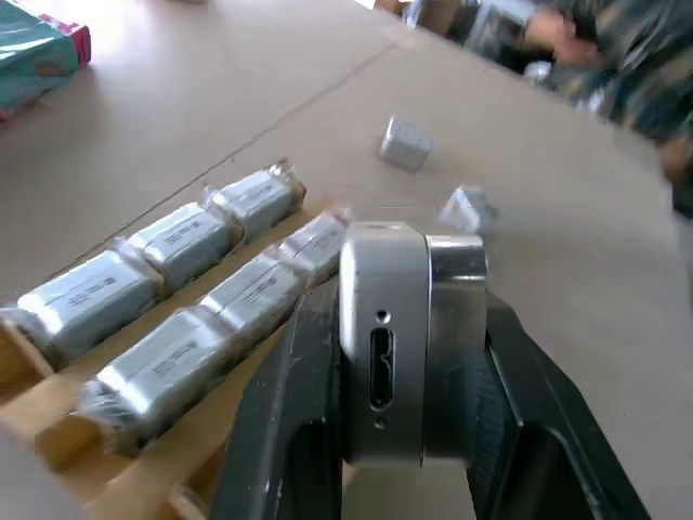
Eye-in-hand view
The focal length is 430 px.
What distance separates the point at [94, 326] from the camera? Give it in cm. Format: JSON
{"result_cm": 15.7}
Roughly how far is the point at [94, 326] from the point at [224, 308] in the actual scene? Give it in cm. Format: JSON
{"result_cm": 4.7}
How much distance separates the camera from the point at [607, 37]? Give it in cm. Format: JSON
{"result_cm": 91.6}
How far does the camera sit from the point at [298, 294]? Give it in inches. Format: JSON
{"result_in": 7.5}
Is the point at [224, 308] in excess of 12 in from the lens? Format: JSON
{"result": false}
